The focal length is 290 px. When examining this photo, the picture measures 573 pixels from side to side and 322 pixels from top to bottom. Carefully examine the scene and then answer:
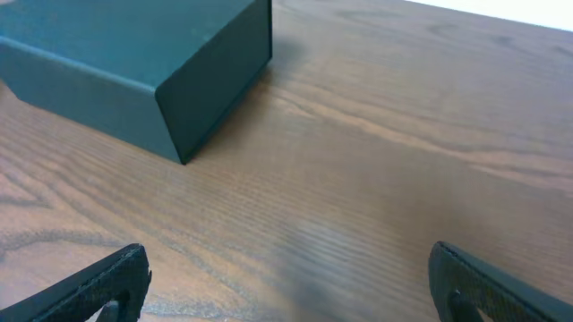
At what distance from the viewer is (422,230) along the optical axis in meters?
0.216

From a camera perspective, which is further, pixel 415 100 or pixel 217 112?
pixel 415 100

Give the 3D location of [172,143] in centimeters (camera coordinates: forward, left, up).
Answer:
(22.7, 8.7, 1.3)

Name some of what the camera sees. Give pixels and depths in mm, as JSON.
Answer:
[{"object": "container", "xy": [117, 62], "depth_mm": 206}]

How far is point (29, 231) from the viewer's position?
20.7cm

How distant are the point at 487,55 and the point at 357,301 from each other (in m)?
0.374

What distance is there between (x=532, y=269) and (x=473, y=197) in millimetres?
61

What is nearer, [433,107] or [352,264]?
[352,264]

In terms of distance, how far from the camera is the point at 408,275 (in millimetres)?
195

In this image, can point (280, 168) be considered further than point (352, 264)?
Yes

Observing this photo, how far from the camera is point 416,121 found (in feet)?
0.962

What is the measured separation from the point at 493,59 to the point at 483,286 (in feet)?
1.347

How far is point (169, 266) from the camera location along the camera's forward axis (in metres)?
0.194

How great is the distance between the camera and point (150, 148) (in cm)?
24.8

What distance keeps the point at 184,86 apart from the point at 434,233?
21.6 centimetres

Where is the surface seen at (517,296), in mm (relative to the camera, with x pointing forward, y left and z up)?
(63, -51, -30)

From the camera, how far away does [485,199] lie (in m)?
0.236

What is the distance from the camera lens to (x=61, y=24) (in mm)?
235
